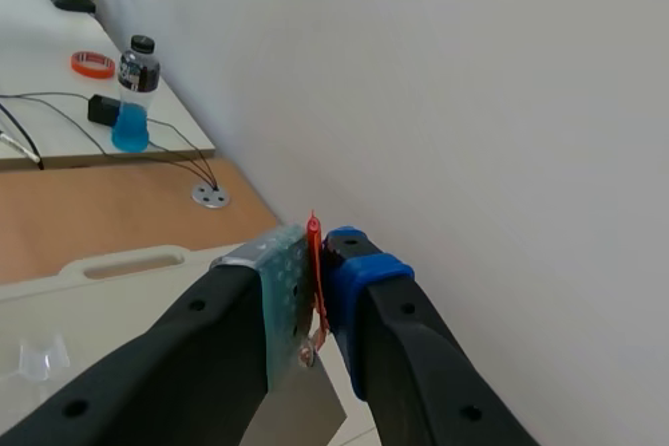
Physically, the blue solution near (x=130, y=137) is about 9.4 centimeters in length.
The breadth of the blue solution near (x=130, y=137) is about 6.0 centimeters.
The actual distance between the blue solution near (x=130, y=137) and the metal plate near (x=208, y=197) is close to 19.4 centimeters.
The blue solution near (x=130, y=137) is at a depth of 101.6 centimeters.
